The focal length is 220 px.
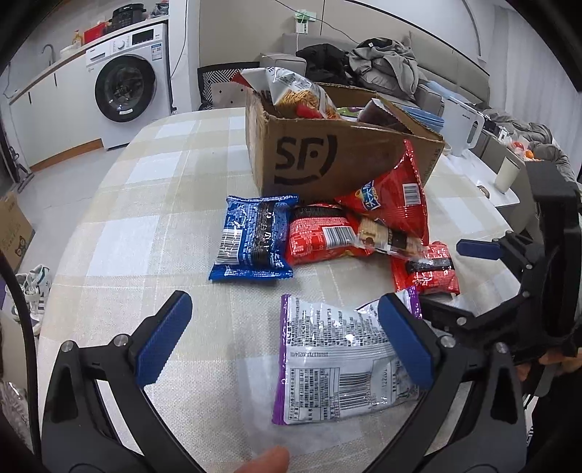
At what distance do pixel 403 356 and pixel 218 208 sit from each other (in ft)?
0.709

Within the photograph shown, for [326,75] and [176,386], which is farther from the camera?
[326,75]

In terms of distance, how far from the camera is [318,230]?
19.8 cm

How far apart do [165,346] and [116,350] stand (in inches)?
0.92

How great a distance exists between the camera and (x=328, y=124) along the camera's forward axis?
187mm

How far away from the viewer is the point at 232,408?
108 millimetres

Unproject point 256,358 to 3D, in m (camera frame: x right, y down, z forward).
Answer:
(-0.019, 0.087, 0.134)

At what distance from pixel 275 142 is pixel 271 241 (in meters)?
0.090

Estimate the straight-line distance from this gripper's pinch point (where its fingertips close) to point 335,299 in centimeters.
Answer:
5.9

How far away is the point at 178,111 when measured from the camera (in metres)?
1.673

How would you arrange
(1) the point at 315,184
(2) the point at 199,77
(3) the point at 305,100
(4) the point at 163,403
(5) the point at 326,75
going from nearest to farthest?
(4) the point at 163,403 → (3) the point at 305,100 → (1) the point at 315,184 → (5) the point at 326,75 → (2) the point at 199,77

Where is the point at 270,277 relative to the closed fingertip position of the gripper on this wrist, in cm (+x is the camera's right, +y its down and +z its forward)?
(-1.2, 0.3, 4.5)

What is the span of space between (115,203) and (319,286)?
0.272 m

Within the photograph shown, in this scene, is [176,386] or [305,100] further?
[305,100]

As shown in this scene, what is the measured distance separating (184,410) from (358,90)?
0.432 meters

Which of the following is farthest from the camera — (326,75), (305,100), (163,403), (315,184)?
(326,75)

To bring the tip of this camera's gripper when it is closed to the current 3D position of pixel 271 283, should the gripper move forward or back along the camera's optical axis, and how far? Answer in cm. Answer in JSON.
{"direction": "forward", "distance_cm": 4.8}

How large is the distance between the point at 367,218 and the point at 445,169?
282mm

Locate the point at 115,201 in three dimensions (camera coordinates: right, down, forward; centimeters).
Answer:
(-23.1, -3.8, 24.2)

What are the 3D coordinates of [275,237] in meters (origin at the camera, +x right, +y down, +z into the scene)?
(-0.009, 0.006, 0.189)

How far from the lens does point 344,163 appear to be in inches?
8.65

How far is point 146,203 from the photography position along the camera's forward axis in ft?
0.782

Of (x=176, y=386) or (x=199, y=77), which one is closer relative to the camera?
(x=176, y=386)

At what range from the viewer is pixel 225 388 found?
0.387 feet

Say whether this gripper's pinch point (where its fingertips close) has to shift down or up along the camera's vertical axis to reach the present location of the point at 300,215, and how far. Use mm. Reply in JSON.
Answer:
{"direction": "up", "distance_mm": 47}

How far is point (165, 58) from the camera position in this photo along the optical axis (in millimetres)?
1281

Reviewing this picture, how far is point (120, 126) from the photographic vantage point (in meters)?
1.524
